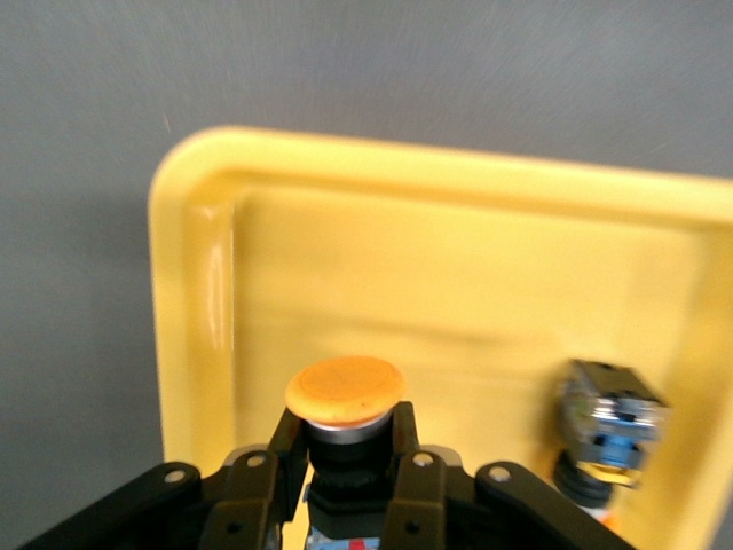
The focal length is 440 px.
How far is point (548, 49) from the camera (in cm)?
18.1
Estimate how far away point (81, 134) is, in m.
0.20
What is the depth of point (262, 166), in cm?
17.4
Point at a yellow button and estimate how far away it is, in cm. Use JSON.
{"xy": [345, 392], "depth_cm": 14.0}
